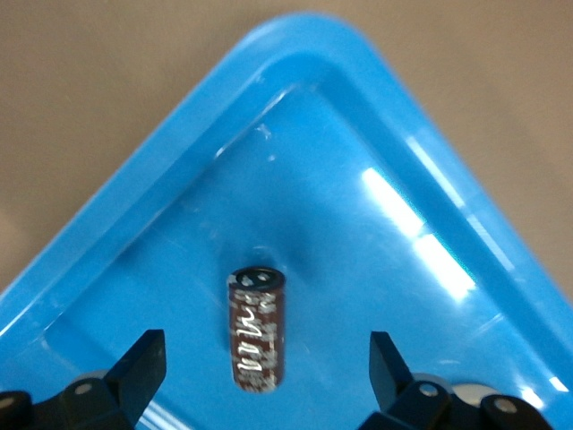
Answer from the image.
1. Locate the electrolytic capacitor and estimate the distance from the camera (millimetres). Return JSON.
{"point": [258, 328], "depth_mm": 179}
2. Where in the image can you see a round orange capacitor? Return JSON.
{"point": null}
